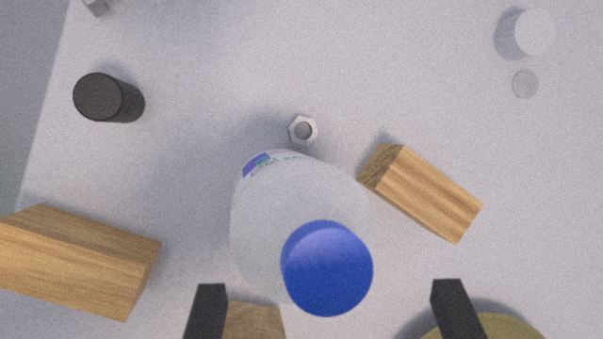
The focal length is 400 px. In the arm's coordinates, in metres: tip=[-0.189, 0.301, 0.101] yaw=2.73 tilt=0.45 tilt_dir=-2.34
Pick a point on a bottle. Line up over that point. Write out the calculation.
Bottle: at (317, 248)
Going straight down, the gripper lands at: (325, 285)
Offset right in the picture: about -0.002 m
Offset up in the picture: about 0.013 m
Picture right, in the arm's axes = (cos(yaw), sin(yaw)) = (cos(2.73), sin(2.73)) = (-0.916, 0.400)
Picture up, in the arm's axes = (-sin(yaw), cos(yaw)) = (-0.400, -0.916)
Move = offset right * picture right + offset up * picture up = -0.002 * (-0.916, 0.400) + 0.013 * (-0.400, -0.916) = (-0.003, -0.013) m
Target = tip + move = (-0.189, 0.301) + (-0.003, -0.013) = (-0.192, 0.288) m
Length of the move = sqrt((-0.003)^2 + (-0.013)^2) = 0.013 m
Already lined up (within 0.02 m)? 0.013 < 0.02, so yes
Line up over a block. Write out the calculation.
Block: at (419, 191)
Going straight down, the gripper lands at: (325, 285)
Offset right in the picture: about 0.089 m
Offset up in the picture: about 0.008 m
Picture right, in the arm's axes = (cos(yaw), sin(yaw)) = (cos(2.73), sin(2.73)) = (-0.916, 0.400)
Picture up, in the arm's axes = (-sin(yaw), cos(yaw)) = (-0.400, -0.916)
Move = offset right * picture right + offset up * picture up = 0.089 * (-0.916, 0.400) + 0.008 * (-0.400, -0.916) = (-0.085, 0.028) m
Target = tip + move = (-0.189, 0.301) + (-0.085, 0.028) = (-0.274, 0.329) m
Length of the move = sqrt((-0.085)^2 + 0.028^2) = 0.089 m
Already lined up (within 0.02 m)? 0.089 >= 0.02, so no
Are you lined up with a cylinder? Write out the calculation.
Cylinder: at (107, 99)
Going straight down, the gripper lands at: (325, 285)
Offset right in the picture: about -0.095 m
Offset up in the picture: about 0.071 m
Picture right, in the arm's axes = (cos(yaw), sin(yaw)) = (cos(2.73), sin(2.73)) = (-0.916, 0.400)
Picture up, in the arm's axes = (-sin(yaw), cos(yaw)) = (-0.400, -0.916)
Move = offset right * picture right + offset up * picture up = -0.095 * (-0.916, 0.400) + 0.071 * (-0.400, -0.916) = (0.059, -0.103) m
Target = tip + move = (-0.189, 0.301) + (0.059, -0.103) = (-0.130, 0.198) m
Length of the move = sqrt(0.059^2 + (-0.103)^2) = 0.119 m
Lined up (within 0.02 m)? 0.119 >= 0.02, so no
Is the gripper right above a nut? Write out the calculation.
Nut: at (311, 126)
Going straight down, the gripper lands at: (325, 285)
Offset right in the picture: about 0.025 m (measured in the arm's xy plane; from this camera angle, the point appears left of the landing spot)
Offset up in the picture: about 0.052 m
Picture right, in the arm's axes = (cos(yaw), sin(yaw)) = (cos(2.73), sin(2.73)) = (-0.916, 0.400)
Picture up, in the arm's axes = (-sin(yaw), cos(yaw)) = (-0.400, -0.916)
Move = offset right * picture right + offset up * picture up = 0.025 * (-0.916, 0.400) + 0.052 * (-0.400, -0.916) = (-0.044, -0.038) m
Target = tip + move = (-0.189, 0.301) + (-0.044, -0.038) = (-0.233, 0.263) m
Length of the move = sqrt((-0.044)^2 + (-0.038)^2) = 0.058 m
Lined up (within 0.02 m)? 0.058 >= 0.02, so no
